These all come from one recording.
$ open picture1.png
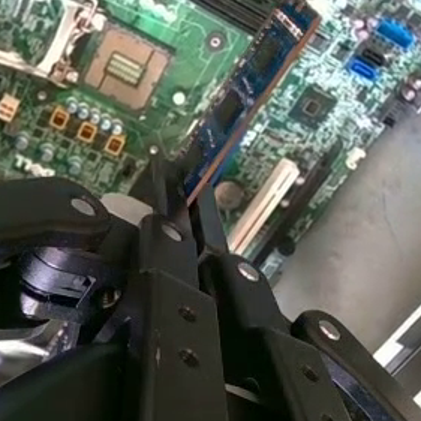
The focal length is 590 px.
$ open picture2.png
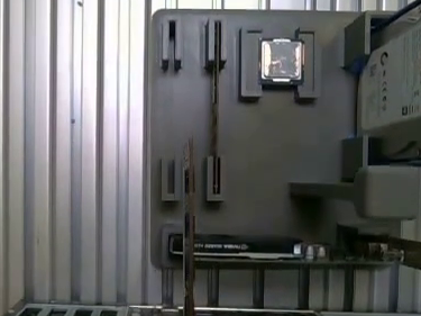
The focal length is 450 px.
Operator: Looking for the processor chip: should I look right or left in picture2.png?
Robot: right
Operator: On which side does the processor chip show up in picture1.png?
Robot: left
